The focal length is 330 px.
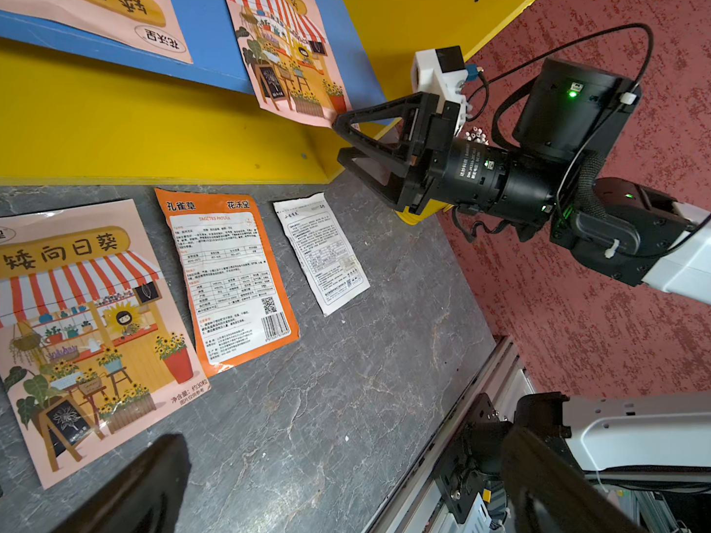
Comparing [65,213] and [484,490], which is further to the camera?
[484,490]

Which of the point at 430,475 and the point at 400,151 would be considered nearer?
the point at 400,151

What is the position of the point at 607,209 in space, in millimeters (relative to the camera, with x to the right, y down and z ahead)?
(191, -41, 257)

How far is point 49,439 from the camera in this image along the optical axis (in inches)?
8.12

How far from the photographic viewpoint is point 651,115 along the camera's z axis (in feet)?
1.777

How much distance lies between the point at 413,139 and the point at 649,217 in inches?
7.09

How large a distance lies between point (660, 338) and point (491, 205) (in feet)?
1.770

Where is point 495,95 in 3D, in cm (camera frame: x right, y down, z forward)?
(27.9, -32.1, 66.4)

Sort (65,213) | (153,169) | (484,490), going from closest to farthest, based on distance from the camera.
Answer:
(65,213)
(153,169)
(484,490)

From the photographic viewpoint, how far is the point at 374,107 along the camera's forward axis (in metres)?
0.286

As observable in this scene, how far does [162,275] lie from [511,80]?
2.242 ft

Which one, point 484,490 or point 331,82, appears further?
point 484,490

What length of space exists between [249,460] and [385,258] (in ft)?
1.095

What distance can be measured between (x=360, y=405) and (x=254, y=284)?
184 millimetres

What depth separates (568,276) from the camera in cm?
66.0

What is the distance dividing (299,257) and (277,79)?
0.641 feet

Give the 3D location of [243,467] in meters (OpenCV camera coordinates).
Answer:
(-0.098, 0.162, 0.284)

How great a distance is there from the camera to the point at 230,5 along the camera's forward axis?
0.841 feet

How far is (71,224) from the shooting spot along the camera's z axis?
252mm

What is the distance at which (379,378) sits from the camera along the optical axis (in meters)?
0.434

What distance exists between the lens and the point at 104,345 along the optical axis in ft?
0.800

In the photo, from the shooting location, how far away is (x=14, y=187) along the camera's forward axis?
0.238 metres

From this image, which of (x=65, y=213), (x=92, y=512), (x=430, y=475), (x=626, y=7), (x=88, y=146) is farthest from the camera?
(x=626, y=7)
